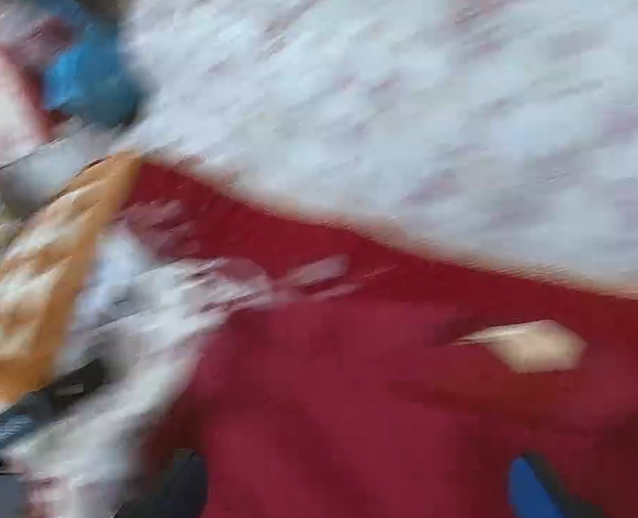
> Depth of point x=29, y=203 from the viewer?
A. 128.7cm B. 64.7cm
A. 128.7cm
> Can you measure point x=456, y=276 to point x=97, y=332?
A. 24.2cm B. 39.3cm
B. 39.3cm
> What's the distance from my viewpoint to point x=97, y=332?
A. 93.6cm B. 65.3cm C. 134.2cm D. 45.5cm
D. 45.5cm
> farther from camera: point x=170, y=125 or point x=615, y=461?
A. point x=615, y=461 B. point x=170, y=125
B. point x=170, y=125
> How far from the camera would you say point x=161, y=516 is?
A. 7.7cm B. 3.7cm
A. 7.7cm
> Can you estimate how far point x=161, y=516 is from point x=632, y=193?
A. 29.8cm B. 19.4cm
A. 29.8cm
